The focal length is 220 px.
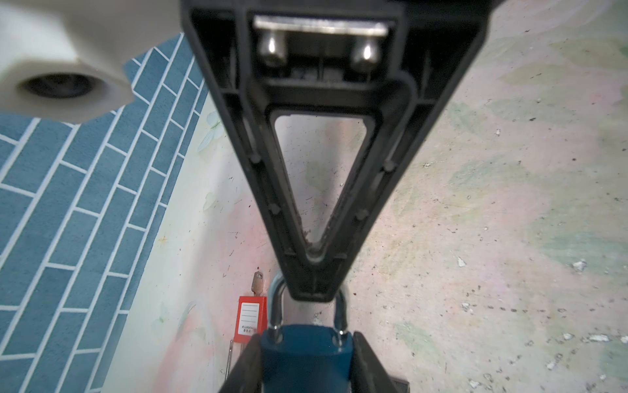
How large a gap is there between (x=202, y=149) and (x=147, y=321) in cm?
32.4

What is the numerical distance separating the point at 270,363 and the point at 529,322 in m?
0.175

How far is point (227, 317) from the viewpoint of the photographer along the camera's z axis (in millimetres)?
286

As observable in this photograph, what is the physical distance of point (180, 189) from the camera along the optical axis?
476 millimetres

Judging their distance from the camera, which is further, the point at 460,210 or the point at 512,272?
the point at 460,210

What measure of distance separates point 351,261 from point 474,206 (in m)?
0.171

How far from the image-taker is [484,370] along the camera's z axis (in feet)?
0.490

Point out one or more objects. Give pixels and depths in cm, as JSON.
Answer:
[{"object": "key", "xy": [258, 282], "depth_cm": 27.5}, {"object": "table", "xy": [476, 221], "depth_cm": 18.0}, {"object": "blue brick wall", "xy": [85, 204], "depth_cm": 39.7}, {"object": "red padlock", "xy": [250, 318], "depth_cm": 24.0}, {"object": "blue padlock", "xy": [306, 360], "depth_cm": 8.3}]

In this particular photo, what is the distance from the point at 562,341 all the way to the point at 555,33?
0.241 m

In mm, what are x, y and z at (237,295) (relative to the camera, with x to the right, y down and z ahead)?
(-89, 99, 289)

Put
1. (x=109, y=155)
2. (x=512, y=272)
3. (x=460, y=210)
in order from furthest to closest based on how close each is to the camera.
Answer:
(x=109, y=155) → (x=460, y=210) → (x=512, y=272)

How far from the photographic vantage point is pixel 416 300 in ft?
0.602

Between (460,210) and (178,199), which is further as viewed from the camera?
(178,199)

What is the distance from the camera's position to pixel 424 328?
174 millimetres

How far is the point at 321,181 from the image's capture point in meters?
0.280

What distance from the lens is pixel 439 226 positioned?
0.634ft

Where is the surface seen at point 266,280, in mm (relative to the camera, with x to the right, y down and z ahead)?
(-48, 76, 272)

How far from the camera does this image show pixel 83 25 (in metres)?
0.064
